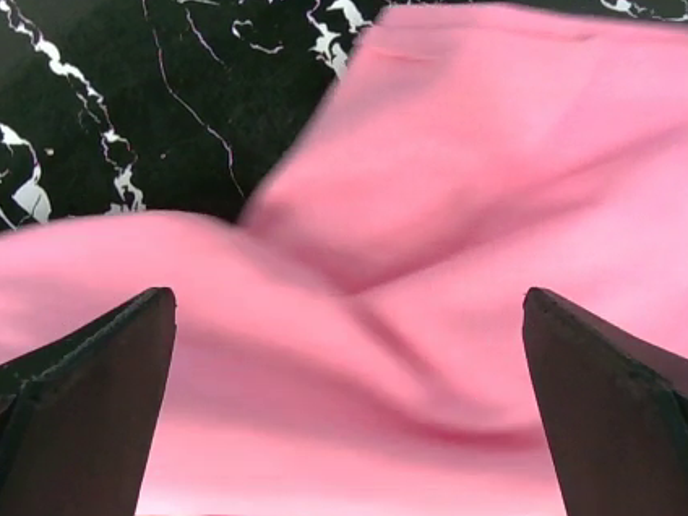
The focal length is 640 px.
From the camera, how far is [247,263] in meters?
0.258

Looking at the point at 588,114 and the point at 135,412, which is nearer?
the point at 135,412

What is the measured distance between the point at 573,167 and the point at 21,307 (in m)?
0.232

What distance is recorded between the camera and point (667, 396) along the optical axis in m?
0.085

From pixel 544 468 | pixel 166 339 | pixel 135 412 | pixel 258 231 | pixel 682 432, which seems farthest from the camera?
pixel 258 231

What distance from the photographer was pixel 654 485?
8.8 centimetres

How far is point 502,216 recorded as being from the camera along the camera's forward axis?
0.256 meters

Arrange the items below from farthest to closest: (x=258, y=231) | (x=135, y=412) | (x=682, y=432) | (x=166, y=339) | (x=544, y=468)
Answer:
1. (x=258, y=231)
2. (x=544, y=468)
3. (x=166, y=339)
4. (x=135, y=412)
5. (x=682, y=432)

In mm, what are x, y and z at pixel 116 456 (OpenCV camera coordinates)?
(-41, 36, 116)

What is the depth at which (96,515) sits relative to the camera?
4.28 inches

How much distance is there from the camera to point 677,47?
246 mm

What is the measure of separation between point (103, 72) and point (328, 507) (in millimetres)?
200

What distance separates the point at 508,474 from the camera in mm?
245

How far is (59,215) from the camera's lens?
10.92 inches

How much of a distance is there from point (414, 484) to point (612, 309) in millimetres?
101

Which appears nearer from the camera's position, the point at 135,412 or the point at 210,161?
the point at 135,412

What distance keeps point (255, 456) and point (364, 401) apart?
47mm

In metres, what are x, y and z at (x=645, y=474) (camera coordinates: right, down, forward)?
(0.043, 0.031, 0.091)

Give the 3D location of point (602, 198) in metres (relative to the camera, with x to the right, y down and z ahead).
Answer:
(0.101, -0.023, 0.246)

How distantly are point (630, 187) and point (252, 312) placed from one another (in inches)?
6.19

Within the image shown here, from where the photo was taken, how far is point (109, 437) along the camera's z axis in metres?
0.113

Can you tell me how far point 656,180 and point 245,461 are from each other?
19.3 centimetres

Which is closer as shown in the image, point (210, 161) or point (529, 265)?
point (529, 265)
